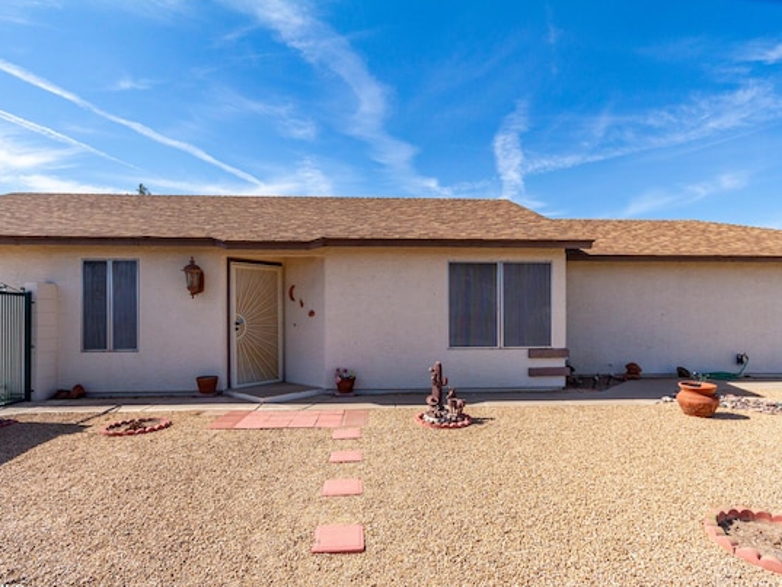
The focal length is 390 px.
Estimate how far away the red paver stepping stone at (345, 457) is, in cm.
458.8
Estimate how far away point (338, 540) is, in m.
2.88
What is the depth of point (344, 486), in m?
3.78
